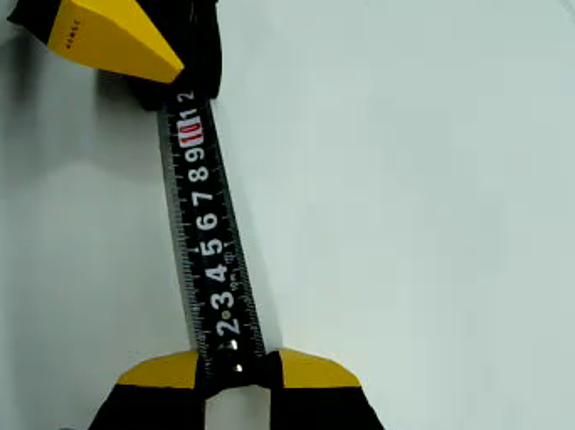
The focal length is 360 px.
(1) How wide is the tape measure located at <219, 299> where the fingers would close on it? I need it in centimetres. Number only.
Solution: 2
